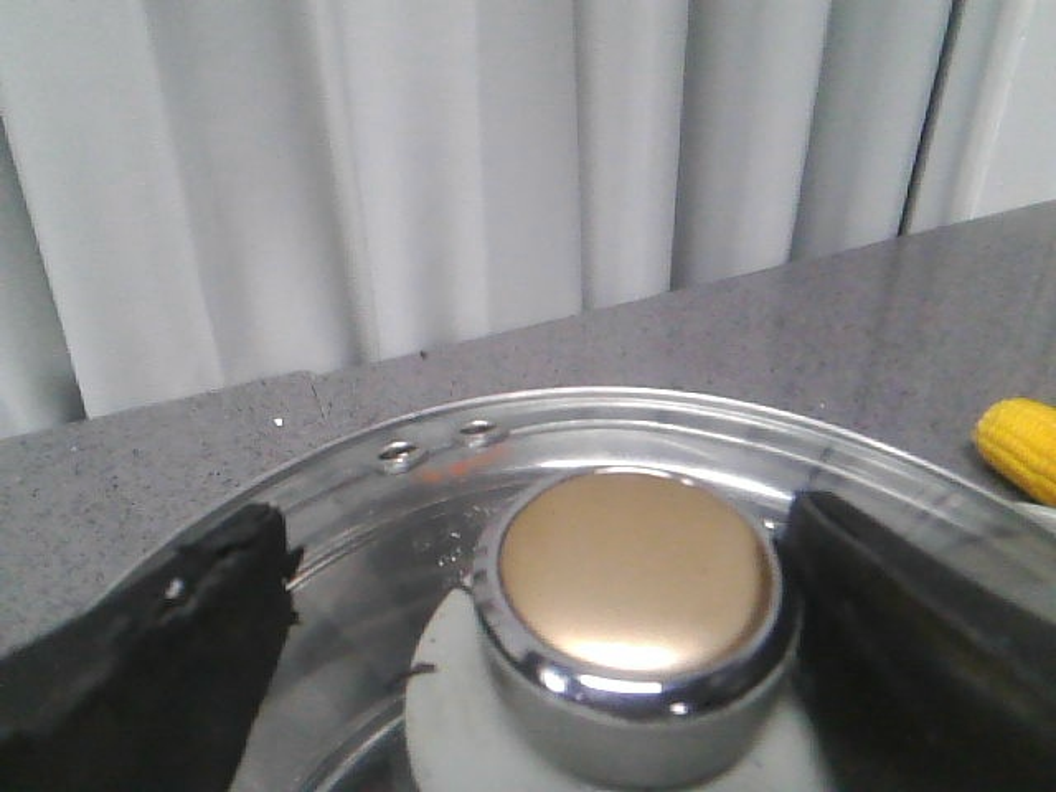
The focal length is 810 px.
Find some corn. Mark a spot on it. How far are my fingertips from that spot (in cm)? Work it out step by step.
Where the fingertips would meet: at (526, 594), depth ≈ 11.6 cm
Corn: at (1013, 433), depth ≈ 40.2 cm
Ahead = object depth - fingertip depth = 40.2 - 11.6 = 28.6 cm
Right of the fingertips ≈ 23.8 cm
Down from the fingertips ≈ 0.1 cm
Distance = √(ahead² + right² + down²) = √(28.6² + 23.8² + 0.1²) = 37.2 cm
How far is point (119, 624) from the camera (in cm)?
7.8
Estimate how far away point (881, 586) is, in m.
0.086
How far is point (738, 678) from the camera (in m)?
0.089
